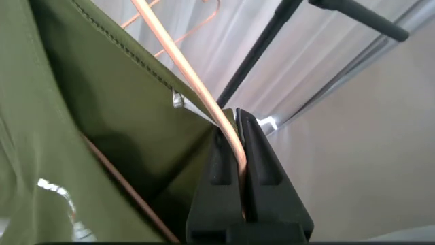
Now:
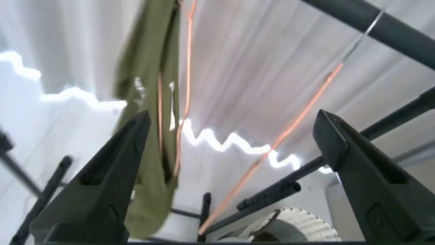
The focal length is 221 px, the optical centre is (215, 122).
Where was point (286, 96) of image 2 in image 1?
[206, 58]
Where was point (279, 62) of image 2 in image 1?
[189, 23]
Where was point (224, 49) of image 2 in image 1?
[128, 16]
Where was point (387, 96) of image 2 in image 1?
[293, 42]
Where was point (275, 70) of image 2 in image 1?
[187, 31]
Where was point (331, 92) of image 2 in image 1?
[245, 46]
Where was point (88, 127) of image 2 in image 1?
out of view
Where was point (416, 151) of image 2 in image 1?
[325, 87]
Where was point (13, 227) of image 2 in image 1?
out of view
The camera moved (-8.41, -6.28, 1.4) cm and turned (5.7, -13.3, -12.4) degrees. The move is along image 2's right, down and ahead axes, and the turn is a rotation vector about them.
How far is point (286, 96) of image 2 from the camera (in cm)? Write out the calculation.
Match in image 1: (206, 58)
Lens distortion: small
Corrected for the turn = (206, 58) rotated by (-5.7, 13.3, 12.4) degrees = (269, 85)
Shift in x = 269 − 286 = -17 px
Pixels from centre = 269 − 215 = 54 px
Depth = (focal length × move right − pixels from centre × move ahead) / shift = (221 × (-8.41) − 54 × 1.4) / (-17) = (-1858.61 − 75.6) / (-17) = -1934.21 / (-17) = 113.8 cm
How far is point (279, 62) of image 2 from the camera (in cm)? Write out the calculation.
Match in image 1: (189, 23)
Lens distortion: small
Corrected for the turn = (189, 23) rotated by (-5.7, 13.3, 12.4) degrees = (259, 50)
Shift in x = 259 − 279 = -20 px
Pixels from centre = 259 − 215 = 44 px
Depth = (focal length × move right − pixels from centre × move ahead) / shift = (221 × (-8.41) − 44 × 1.4) / (-20) = (-1858.61 − 61.6) / (-20) = -1920.21 / (-20) = 96.0 cm
